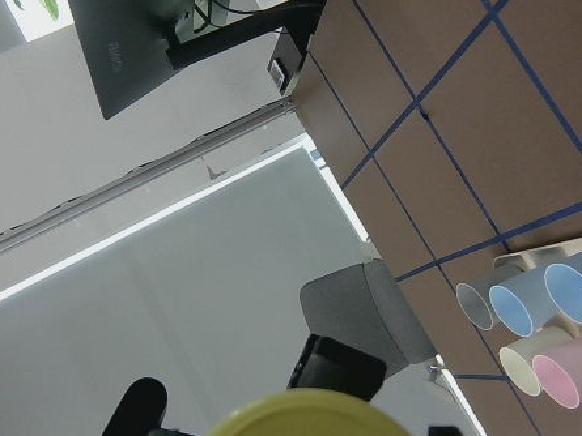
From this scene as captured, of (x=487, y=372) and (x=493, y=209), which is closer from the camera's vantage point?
(x=493, y=209)

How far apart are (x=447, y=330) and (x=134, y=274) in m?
1.59

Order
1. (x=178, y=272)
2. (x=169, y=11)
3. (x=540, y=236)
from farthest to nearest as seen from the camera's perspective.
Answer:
(x=178, y=272) > (x=169, y=11) > (x=540, y=236)

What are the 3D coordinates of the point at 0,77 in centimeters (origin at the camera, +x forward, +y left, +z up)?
(254.4, 123.5, 59.9)

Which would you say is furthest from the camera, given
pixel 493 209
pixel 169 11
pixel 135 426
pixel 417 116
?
pixel 169 11

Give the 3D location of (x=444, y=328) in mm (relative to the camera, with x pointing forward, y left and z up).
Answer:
(1246, -309, -224)

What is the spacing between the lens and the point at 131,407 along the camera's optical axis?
294 mm

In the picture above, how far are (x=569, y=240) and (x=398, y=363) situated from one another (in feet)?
4.60

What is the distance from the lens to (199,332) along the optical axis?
250.7 cm

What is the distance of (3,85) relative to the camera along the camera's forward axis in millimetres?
2540

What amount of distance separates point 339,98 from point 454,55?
1.271ft

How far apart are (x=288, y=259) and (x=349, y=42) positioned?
168.9 cm

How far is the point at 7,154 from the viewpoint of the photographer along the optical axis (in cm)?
248.1

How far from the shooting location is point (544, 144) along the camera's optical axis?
73.1 centimetres

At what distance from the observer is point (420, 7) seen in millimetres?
820

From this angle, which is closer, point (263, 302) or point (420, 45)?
point (420, 45)

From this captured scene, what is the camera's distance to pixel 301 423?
0.12m

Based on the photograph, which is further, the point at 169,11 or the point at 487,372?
the point at 487,372

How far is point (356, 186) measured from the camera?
130.3 cm

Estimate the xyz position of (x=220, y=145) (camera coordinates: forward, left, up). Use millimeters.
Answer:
(1354, 158, 162)

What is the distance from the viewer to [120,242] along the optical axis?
2518mm

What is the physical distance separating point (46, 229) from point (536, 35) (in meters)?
0.99

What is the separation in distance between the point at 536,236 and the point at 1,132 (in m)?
2.30
